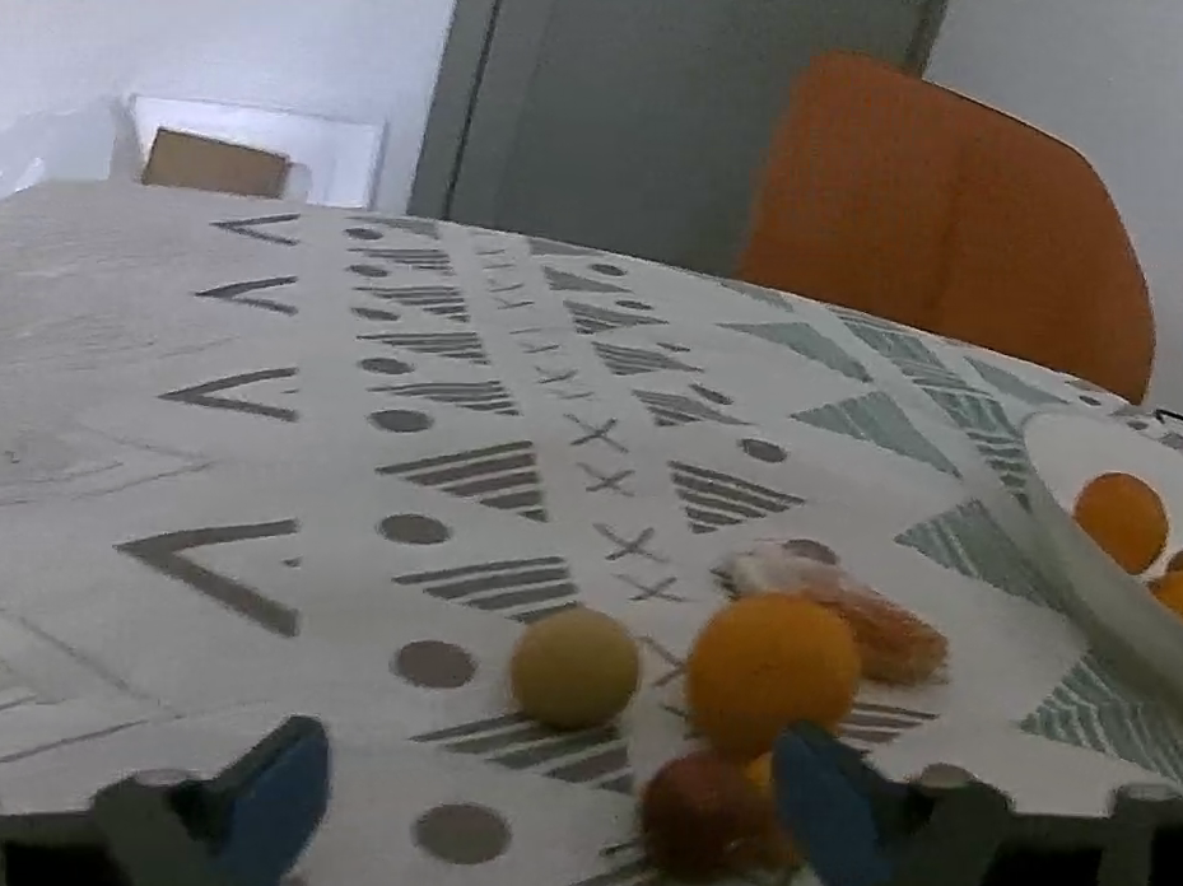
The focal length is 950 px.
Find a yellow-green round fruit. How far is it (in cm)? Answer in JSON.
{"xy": [576, 667], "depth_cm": 19.9}
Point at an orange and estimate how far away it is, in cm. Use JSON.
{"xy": [1121, 512], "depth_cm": 31.5}
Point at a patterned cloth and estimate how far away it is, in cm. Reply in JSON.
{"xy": [130, 478], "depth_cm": 23.2}
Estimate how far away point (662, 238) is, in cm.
173.0
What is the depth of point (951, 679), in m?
0.25
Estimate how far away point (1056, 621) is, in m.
0.30
